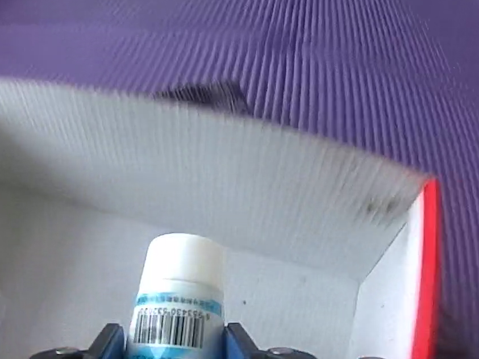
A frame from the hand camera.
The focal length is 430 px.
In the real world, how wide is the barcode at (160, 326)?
1.1 cm
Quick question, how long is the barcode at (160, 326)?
2.3 cm
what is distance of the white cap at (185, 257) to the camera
14.7 cm
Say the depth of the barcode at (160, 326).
13.2 cm
